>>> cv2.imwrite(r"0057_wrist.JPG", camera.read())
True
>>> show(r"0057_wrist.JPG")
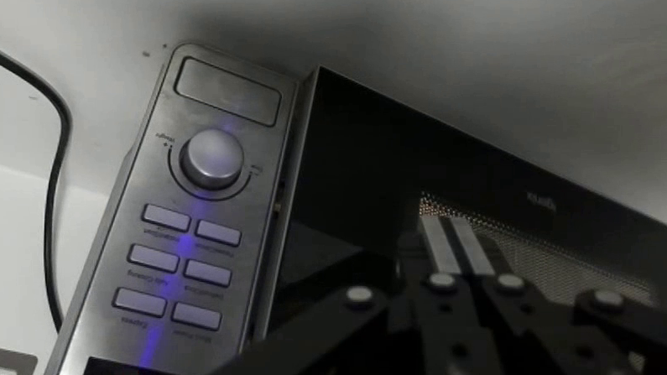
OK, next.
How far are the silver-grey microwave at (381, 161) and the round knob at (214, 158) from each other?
9.9 cm

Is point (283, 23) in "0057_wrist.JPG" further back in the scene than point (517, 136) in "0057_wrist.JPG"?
no

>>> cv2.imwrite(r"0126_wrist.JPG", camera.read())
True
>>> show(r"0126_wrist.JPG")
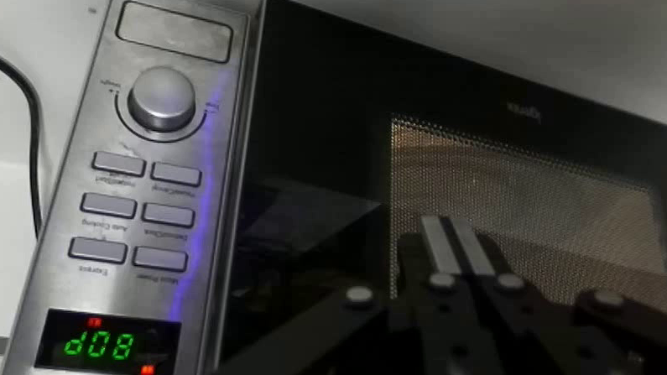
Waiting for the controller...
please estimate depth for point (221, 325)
24.9 cm

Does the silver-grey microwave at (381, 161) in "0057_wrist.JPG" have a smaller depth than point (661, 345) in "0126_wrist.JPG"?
no

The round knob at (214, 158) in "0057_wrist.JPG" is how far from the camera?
30.1 cm

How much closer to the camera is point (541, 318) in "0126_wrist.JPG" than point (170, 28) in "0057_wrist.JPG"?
23.7 cm

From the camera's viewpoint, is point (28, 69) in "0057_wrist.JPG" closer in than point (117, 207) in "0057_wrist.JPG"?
no

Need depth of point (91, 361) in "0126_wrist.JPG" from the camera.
23.9 cm

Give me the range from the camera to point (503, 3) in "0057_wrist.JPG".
30.0 cm

